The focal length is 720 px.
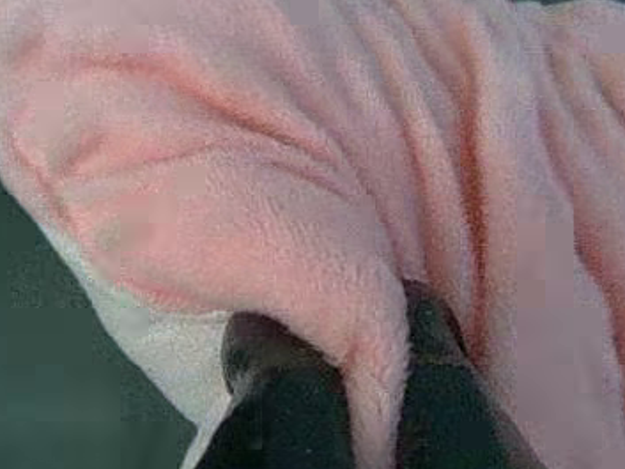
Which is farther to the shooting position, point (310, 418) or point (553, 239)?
point (553, 239)

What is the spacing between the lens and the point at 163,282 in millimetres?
96

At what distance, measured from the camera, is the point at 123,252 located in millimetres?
102

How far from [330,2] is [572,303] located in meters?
0.066

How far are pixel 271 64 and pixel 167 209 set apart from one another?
31 mm

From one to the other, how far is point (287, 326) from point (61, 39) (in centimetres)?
6.9

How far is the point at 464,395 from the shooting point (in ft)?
0.225

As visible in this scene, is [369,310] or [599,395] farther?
[599,395]

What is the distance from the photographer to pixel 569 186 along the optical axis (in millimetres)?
126

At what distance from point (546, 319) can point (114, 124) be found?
69 mm

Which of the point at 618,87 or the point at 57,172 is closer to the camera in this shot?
the point at 57,172

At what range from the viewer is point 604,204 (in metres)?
0.124

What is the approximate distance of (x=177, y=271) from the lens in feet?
0.305

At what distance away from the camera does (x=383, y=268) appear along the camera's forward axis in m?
0.079

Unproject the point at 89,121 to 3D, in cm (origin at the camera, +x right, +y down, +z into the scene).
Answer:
(-3.4, -1.7, 10.9)

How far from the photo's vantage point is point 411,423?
0.066m

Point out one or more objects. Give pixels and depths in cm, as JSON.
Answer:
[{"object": "pink fabric", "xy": [432, 209], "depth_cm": 11.2}]

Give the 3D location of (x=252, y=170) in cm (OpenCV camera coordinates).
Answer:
(-0.8, -0.8, 9.3)
